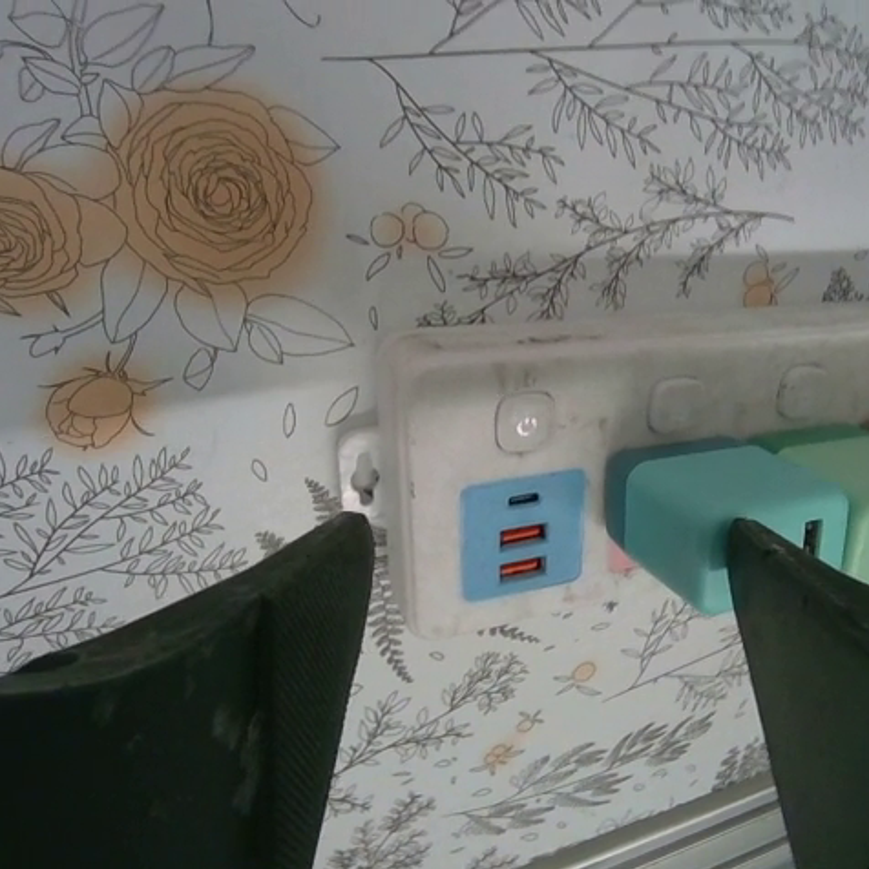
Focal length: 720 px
Would the teal plug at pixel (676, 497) appear on the left or right if this photo were shown unmirrored?
right

If this photo were printed and then turned round through a full circle, which side would the teal plug be on, right or left?
right

Which image half, right or left, should the arm drop a lid in so it shares a side with the white power strip?
right

